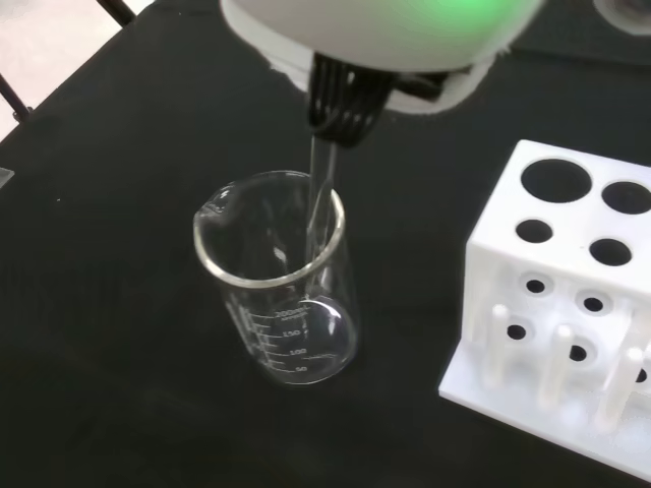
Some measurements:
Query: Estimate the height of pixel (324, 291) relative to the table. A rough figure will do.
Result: Its height is 8 cm.
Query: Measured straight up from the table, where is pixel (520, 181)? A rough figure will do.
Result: It's 9 cm up.
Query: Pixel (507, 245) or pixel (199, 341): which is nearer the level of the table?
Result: It's pixel (199, 341).
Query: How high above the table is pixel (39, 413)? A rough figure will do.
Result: It's 0 cm up.
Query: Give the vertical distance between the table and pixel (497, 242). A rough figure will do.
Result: Its height is 9 cm.
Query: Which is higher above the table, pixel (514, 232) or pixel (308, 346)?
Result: Pixel (514, 232) is higher.
